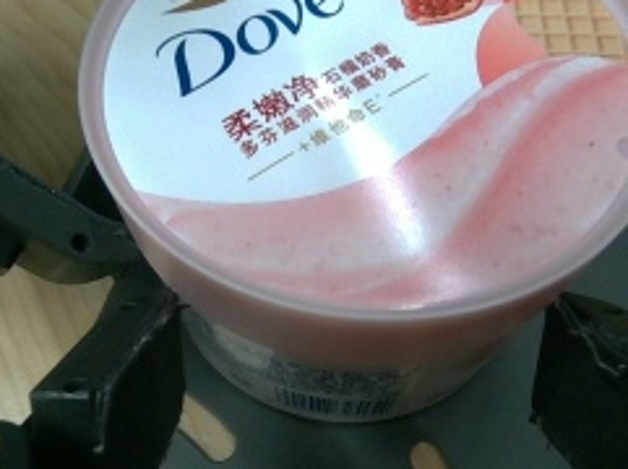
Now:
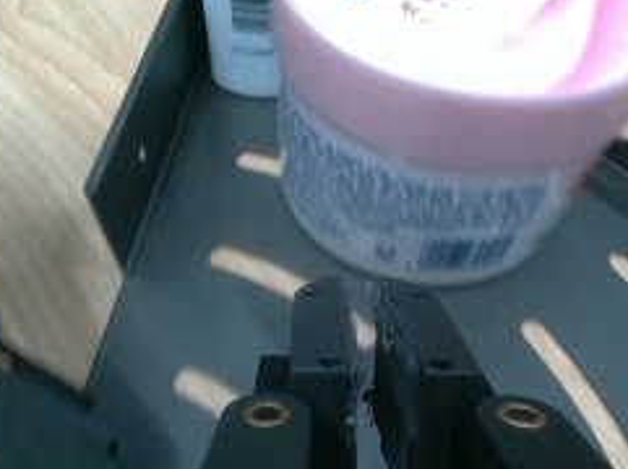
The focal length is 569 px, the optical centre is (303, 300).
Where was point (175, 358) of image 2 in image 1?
hidden
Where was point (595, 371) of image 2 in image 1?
hidden
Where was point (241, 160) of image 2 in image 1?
hidden
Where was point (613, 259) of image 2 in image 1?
out of view
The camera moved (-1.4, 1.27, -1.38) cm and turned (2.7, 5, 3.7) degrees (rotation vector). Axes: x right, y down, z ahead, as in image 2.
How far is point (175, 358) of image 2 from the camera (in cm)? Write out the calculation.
Same point in image 1: hidden, so can't triangulate
Estimated depth: about 15.5 cm
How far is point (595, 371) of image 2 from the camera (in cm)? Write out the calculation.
Same point in image 1: hidden, so can't triangulate
Estimated depth: about 15.5 cm
